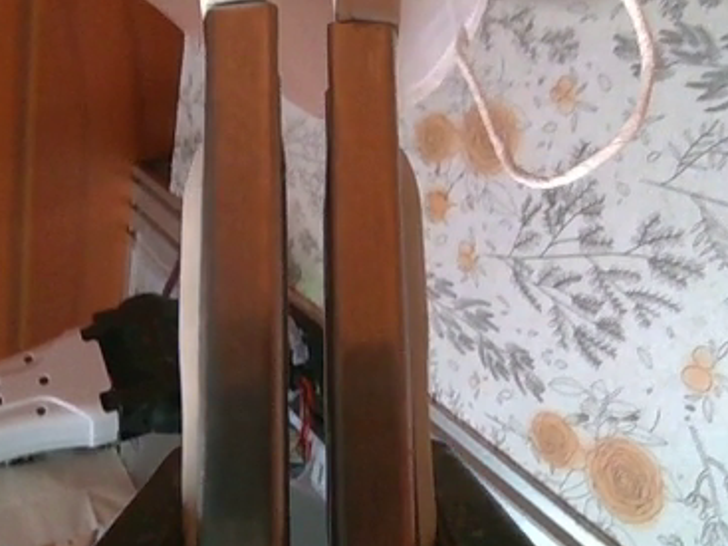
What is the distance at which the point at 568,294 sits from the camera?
39.0 cm

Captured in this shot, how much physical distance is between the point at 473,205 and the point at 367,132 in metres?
0.35

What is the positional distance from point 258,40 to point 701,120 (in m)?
0.29

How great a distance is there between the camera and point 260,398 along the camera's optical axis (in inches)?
3.13

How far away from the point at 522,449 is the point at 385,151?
366mm

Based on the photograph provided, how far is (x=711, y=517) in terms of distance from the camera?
34.7 cm

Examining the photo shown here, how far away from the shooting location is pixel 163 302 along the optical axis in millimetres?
503

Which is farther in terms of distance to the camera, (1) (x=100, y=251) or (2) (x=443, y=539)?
(1) (x=100, y=251)

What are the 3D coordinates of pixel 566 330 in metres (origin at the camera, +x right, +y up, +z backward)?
(0.099, -0.028, -0.394)

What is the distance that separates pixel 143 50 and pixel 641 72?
0.54 metres

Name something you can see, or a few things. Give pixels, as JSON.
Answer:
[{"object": "cord handle", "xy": [649, 54]}]

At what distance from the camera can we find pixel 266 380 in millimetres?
80

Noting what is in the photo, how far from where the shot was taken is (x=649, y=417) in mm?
364

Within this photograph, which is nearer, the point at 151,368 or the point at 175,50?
the point at 151,368

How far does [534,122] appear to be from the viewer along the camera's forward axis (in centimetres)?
39.2

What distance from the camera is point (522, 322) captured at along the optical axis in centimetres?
41.5

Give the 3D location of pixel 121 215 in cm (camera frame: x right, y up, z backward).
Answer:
(-26.0, 6.2, -80.9)

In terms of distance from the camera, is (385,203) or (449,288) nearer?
(385,203)
